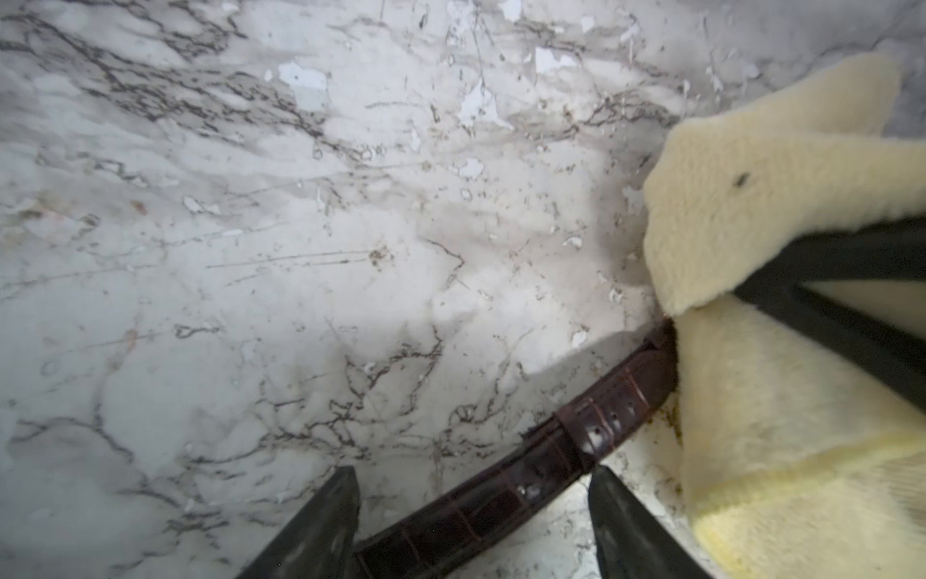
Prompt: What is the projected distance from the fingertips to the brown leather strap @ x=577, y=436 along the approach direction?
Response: 1.0 centimetres

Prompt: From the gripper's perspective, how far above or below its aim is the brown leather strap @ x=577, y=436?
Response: 0.6 centimetres up

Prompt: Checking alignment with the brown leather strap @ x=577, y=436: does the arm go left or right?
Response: Right

